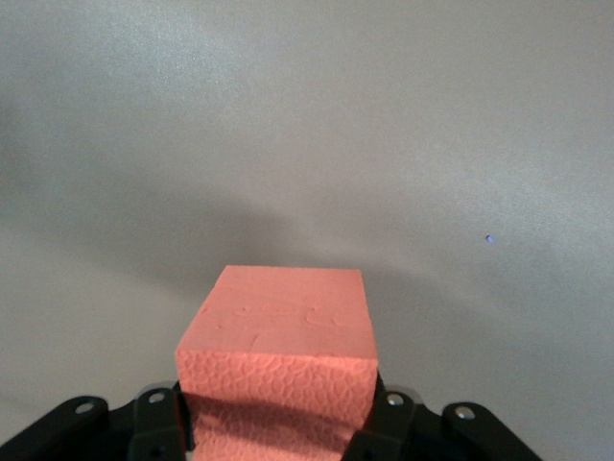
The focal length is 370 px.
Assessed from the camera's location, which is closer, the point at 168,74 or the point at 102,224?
the point at 168,74

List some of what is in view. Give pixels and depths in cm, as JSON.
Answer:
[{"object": "orange block", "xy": [277, 360], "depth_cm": 10.7}]

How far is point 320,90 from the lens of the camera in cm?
22.2

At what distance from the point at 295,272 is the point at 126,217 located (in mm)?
148

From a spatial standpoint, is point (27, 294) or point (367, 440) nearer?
point (367, 440)

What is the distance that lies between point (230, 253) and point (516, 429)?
241 millimetres

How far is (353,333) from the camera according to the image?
11.8 centimetres

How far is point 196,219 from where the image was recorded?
0.803ft

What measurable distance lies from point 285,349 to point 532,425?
25.2 cm

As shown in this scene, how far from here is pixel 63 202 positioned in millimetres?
248

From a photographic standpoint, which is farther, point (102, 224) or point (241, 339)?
point (102, 224)

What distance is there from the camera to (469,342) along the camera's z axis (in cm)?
25.3

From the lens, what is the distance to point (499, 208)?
23.1cm

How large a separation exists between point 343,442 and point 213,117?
0.627 ft

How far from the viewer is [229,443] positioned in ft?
0.389

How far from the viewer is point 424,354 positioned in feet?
0.845

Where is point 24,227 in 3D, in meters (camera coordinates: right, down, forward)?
(-0.197, -0.005, 0.254)

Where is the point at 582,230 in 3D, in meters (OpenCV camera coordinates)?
(0.171, -0.003, 0.231)
